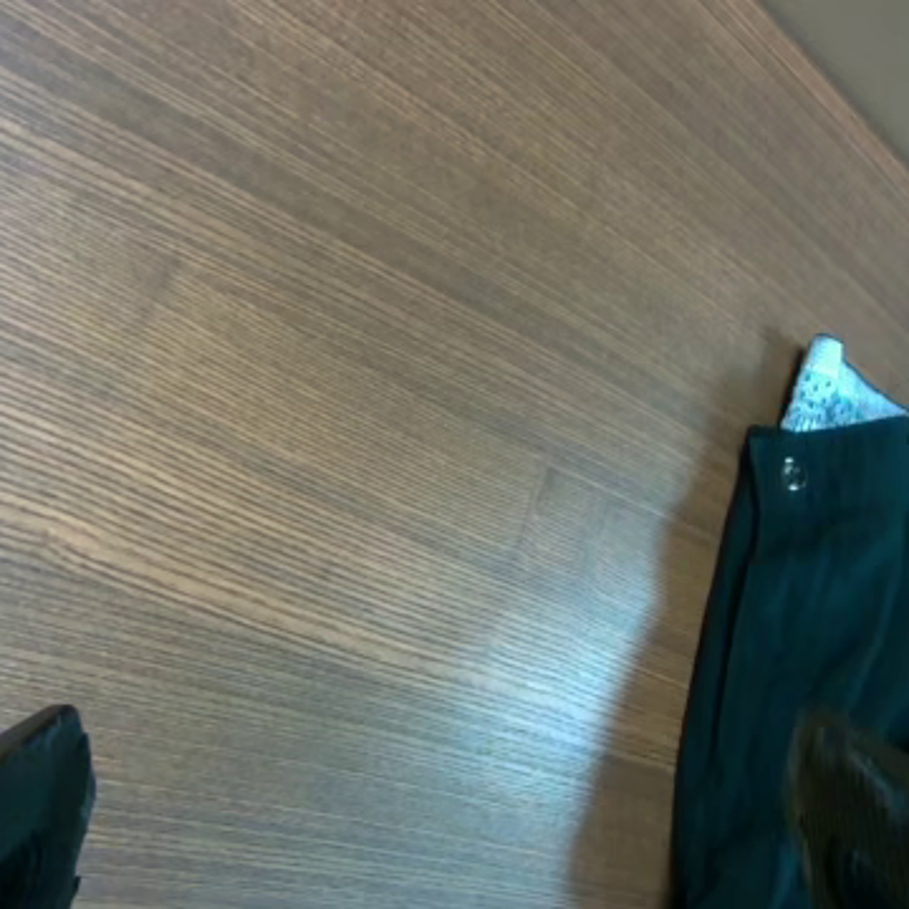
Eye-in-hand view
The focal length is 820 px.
Distance from the fingertips to the black fabric at (857, 597): 16in.
